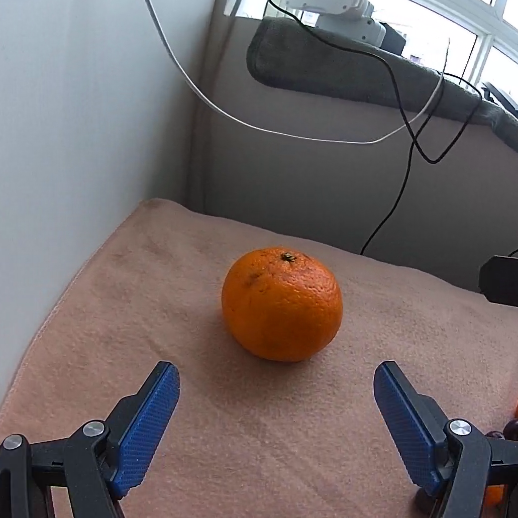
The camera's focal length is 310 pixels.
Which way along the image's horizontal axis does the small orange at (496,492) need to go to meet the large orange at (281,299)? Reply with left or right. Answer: Left
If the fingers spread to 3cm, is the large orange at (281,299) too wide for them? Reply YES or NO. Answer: YES
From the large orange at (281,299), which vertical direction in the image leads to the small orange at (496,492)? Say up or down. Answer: Down
